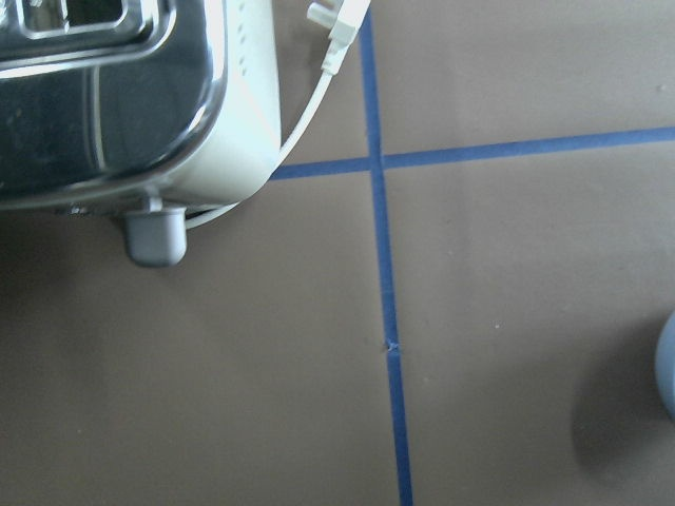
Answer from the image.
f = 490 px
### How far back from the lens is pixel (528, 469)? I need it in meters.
0.362

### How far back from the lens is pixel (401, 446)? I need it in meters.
0.362

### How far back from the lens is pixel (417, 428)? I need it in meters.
0.361

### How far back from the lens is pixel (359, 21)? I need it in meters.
0.318

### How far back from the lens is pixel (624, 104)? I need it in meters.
0.349

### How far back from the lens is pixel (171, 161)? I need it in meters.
0.180

